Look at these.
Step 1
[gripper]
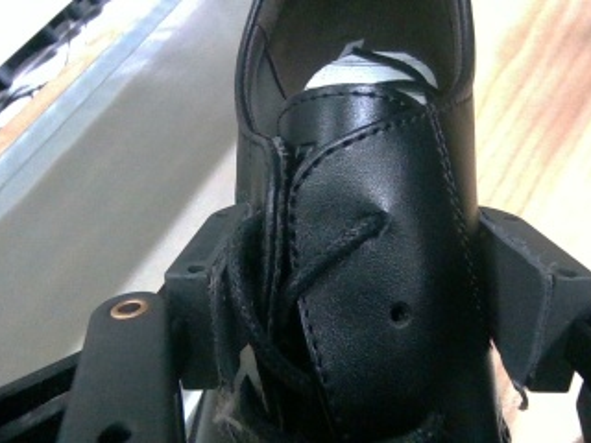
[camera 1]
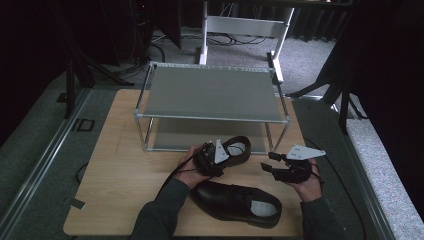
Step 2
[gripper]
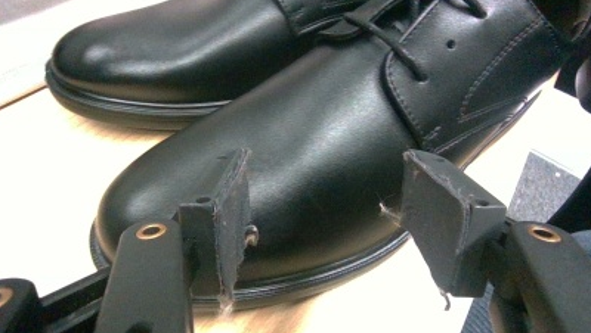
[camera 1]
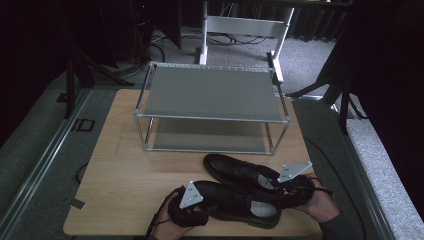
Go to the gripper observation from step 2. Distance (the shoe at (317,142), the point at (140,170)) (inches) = 2.6
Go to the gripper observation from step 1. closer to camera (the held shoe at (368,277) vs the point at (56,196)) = held shoe at (368,277)
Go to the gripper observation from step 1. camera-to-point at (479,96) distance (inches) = 7.8
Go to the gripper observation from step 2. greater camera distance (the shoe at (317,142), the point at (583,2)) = point at (583,2)
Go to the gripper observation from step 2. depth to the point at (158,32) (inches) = 6.8
